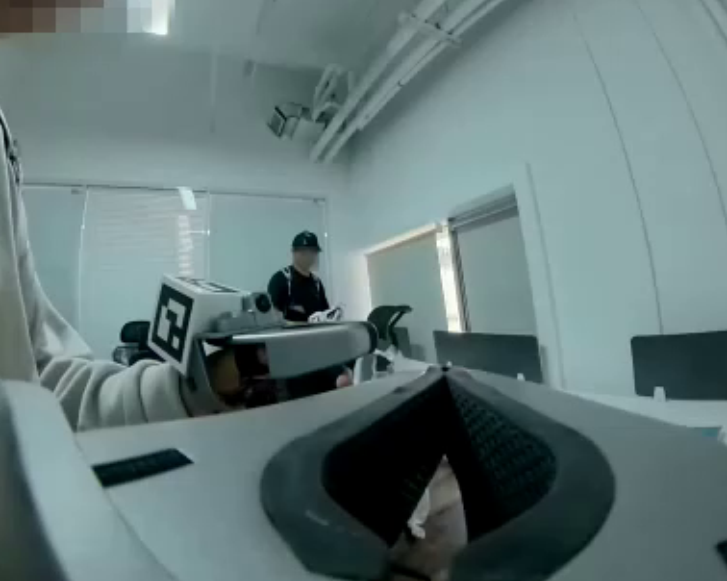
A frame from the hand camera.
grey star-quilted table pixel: not in frame
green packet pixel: not in this picture
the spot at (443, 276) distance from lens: 6.8 ft
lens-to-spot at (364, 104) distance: 7.0 ft
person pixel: (300, 279)
